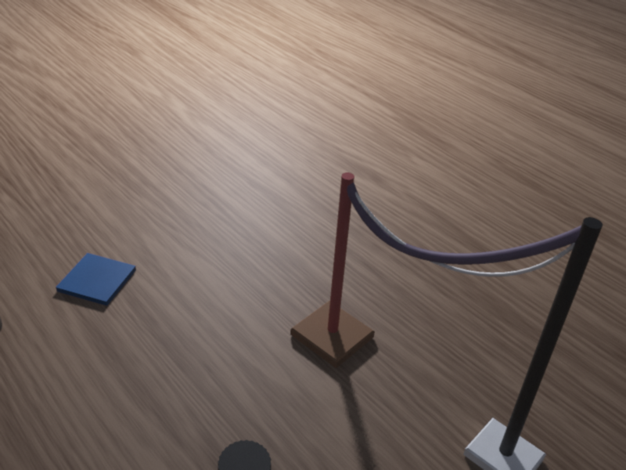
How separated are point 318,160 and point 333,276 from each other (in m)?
0.447

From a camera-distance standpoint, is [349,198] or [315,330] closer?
[349,198]

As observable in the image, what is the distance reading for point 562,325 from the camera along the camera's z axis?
638 mm

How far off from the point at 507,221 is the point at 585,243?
565 mm

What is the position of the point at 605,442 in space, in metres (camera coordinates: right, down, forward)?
(0.340, 0.241, 0.803)

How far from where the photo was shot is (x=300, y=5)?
6.058ft

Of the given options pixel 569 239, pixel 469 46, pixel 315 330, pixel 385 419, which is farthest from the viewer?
pixel 469 46

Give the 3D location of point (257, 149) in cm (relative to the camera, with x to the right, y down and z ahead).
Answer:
(-10.1, -15.7, 126.8)

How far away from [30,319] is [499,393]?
1.998 ft

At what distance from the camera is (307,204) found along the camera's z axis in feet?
3.742

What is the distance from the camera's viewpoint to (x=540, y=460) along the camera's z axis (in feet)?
2.508

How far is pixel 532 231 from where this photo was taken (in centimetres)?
111.5

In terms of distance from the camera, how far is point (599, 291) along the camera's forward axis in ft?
3.315

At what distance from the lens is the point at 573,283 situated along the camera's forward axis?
1.980 ft

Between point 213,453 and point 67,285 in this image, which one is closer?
point 213,453

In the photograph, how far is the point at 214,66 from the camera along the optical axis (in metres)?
1.530

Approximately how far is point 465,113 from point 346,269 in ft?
1.846

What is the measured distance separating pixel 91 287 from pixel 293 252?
0.292 metres

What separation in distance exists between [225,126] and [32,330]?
0.579 meters

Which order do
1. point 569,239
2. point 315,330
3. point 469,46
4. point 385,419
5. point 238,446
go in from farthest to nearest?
point 469,46, point 315,330, point 385,419, point 238,446, point 569,239

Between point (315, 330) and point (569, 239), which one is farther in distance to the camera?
point (315, 330)

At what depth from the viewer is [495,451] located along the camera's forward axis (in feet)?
2.523

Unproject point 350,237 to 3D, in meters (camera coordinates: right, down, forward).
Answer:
(0.058, 0.004, 1.078)
